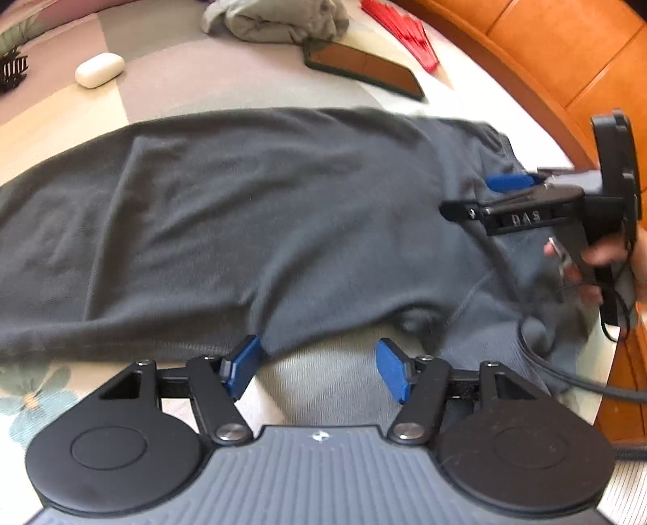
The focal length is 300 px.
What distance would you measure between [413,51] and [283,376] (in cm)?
50.2

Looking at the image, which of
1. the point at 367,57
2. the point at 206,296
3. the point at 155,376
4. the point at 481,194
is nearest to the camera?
the point at 155,376

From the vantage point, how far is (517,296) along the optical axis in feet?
0.699

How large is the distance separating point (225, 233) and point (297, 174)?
0.067 meters

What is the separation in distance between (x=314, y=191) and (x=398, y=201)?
0.212 ft

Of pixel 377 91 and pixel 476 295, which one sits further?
pixel 377 91

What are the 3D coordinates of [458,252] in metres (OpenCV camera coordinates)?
(0.104, -0.013, 0.211)

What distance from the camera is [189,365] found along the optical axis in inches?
3.61

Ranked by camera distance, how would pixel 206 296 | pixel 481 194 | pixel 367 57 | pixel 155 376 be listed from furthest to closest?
1. pixel 367 57
2. pixel 481 194
3. pixel 206 296
4. pixel 155 376

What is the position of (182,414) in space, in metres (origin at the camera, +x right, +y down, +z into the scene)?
(-0.068, 0.071, 0.124)

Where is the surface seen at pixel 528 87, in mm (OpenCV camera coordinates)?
(464, -408, 457)

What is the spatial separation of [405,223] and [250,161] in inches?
4.63

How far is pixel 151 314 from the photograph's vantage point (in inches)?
5.36

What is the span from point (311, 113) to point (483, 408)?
23.9 cm

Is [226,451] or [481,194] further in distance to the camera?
[481,194]

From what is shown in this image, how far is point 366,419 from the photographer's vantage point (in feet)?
0.490

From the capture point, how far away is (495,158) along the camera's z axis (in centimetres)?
29.5

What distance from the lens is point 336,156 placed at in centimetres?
21.9

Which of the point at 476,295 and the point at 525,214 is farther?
the point at 476,295

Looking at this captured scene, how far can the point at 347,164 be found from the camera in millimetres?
218

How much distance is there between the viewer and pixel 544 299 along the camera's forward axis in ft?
0.717

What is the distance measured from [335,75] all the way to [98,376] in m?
0.336

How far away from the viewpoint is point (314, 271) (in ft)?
0.578
